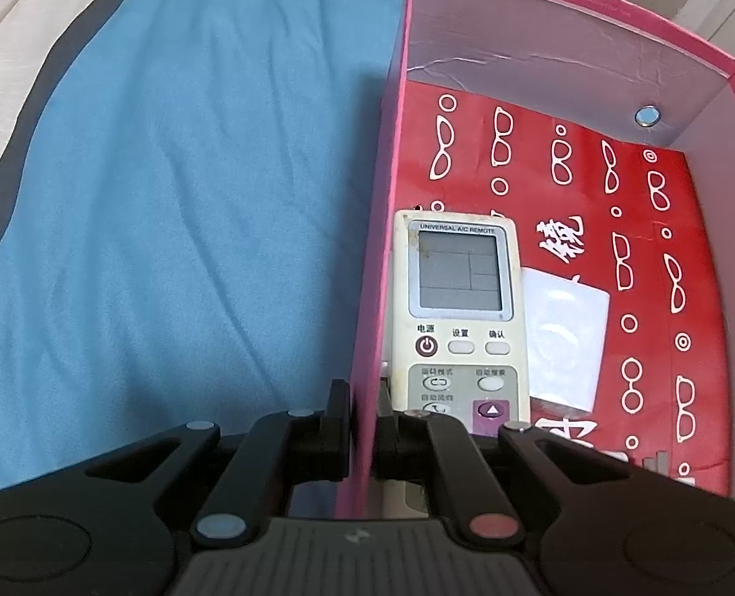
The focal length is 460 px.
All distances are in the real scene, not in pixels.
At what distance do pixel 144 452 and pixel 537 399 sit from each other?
0.15 metres

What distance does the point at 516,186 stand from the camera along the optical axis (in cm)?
23.4

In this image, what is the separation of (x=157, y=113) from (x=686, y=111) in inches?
12.84

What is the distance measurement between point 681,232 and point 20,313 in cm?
36.9

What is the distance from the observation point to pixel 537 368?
0.601 ft

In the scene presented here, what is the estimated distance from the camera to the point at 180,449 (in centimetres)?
7.9

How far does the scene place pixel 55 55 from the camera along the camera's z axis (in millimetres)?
242

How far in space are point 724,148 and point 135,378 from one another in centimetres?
33.9

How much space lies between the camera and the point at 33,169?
21.3 cm

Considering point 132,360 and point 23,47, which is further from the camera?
point 23,47

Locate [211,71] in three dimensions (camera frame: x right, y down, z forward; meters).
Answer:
(-0.097, -0.142, 0.255)

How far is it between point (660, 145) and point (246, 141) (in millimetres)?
270

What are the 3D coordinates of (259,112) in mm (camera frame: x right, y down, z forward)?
(-62, -107, 248)

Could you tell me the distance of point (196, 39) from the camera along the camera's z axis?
0.865ft

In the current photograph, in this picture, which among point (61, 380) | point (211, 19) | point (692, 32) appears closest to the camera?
point (61, 380)

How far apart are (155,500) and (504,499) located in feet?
0.18

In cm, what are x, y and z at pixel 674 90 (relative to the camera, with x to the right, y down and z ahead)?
(18.6, -12.3, 21.4)

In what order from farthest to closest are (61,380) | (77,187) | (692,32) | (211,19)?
(692,32) → (211,19) → (77,187) → (61,380)

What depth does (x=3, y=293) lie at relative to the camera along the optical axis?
188 millimetres

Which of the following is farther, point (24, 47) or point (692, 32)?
point (692, 32)

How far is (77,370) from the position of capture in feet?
0.61

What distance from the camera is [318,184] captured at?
237mm

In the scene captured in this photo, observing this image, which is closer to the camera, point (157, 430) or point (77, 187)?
point (157, 430)
